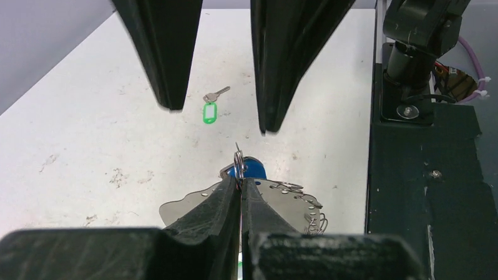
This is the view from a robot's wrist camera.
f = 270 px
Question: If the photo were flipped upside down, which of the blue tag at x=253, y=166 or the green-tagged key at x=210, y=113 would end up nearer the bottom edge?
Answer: the green-tagged key

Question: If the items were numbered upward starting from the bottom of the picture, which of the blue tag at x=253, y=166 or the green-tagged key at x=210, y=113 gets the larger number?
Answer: the green-tagged key

